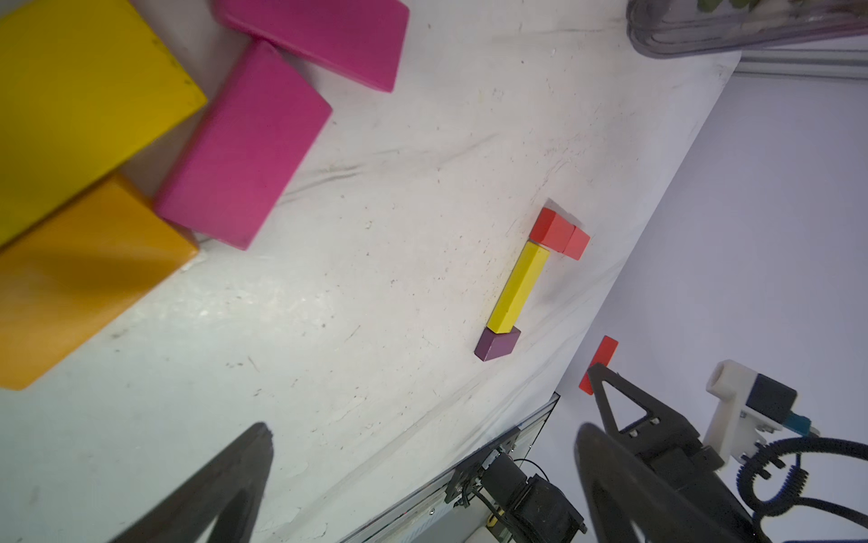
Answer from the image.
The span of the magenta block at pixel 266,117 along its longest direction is 2.3 in.
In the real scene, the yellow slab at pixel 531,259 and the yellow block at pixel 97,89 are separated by 10.9 in, point to point.
